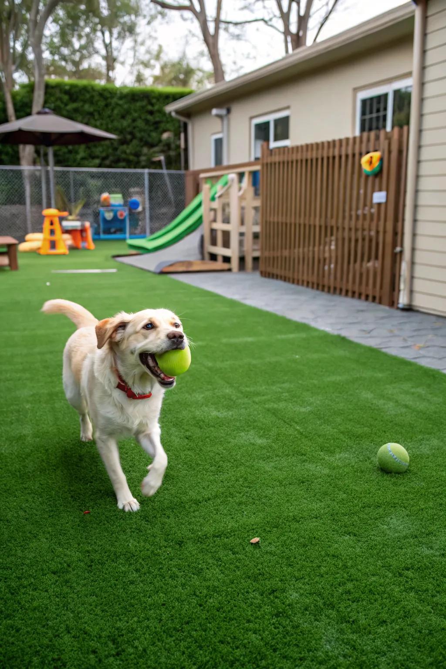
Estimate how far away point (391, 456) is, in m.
3.115
